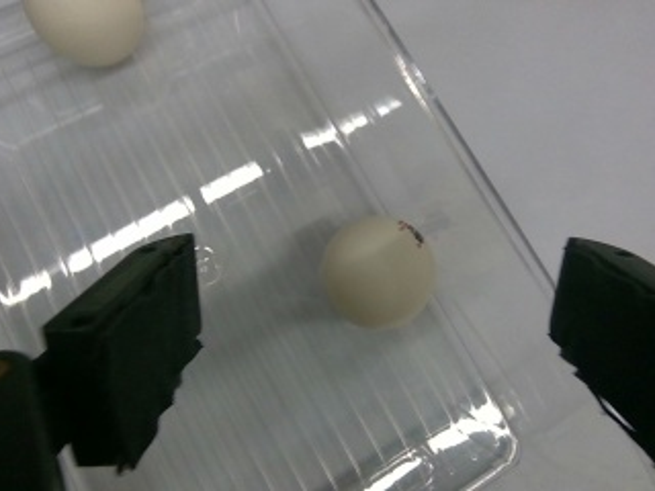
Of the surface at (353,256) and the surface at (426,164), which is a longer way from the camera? The surface at (426,164)
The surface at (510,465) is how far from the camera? 17.2 cm
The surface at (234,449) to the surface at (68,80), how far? 16.6 cm
